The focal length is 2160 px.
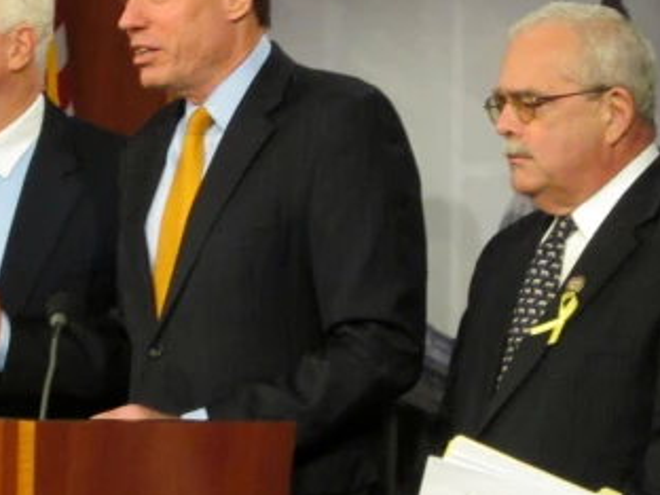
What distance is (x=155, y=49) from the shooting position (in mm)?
3196

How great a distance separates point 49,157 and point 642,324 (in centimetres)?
127

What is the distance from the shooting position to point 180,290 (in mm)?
3059

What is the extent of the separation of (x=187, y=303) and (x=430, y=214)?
5.58 feet

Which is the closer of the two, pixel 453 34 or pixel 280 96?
pixel 280 96

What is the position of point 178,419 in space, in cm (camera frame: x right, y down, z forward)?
(-17, 20, 243)

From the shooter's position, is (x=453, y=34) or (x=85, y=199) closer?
(x=85, y=199)

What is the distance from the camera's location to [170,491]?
2.42 m

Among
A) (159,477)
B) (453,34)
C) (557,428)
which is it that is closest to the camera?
(159,477)

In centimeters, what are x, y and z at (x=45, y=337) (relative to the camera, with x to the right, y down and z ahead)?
(-41, 13, 307)

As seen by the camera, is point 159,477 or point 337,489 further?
point 337,489

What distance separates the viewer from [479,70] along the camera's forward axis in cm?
468

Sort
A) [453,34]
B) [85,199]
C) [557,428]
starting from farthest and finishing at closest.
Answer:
1. [453,34]
2. [85,199]
3. [557,428]

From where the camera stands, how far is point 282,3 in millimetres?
4929

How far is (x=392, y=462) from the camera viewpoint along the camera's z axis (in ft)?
15.2

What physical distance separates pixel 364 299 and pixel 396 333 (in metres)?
0.06

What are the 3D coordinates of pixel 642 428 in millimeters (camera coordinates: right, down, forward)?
(401, 233, 2805)

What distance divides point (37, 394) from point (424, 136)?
1.72 metres

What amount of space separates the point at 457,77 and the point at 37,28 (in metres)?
1.23

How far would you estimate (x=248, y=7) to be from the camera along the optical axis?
324cm

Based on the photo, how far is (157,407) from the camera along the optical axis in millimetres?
3046

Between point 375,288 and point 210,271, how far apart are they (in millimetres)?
243

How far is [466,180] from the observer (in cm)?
467
